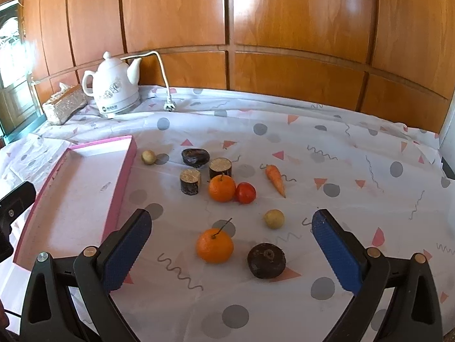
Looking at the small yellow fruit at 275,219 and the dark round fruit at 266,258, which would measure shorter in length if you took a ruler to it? The small yellow fruit
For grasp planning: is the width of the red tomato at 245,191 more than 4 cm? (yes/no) No
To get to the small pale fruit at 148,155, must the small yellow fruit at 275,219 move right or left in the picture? Left
